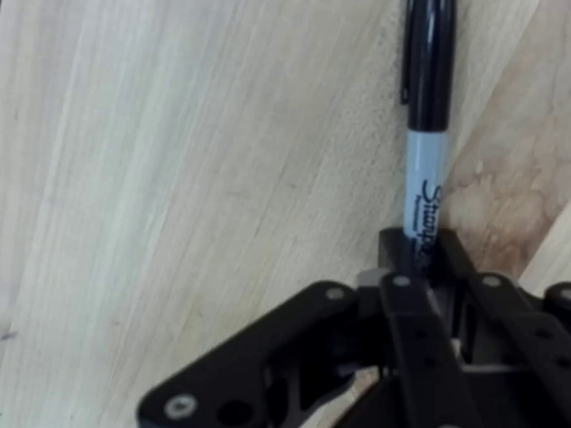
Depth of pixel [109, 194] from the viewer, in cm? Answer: 17.5 centimetres.
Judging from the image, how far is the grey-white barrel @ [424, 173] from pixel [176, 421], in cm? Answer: 10.2 centimetres.
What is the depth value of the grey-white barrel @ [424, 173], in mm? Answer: 148 millimetres.
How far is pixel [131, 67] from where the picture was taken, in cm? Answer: 15.9 centimetres.
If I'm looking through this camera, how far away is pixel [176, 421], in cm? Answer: 8.3 centimetres.
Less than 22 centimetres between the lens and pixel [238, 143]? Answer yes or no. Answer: Yes.
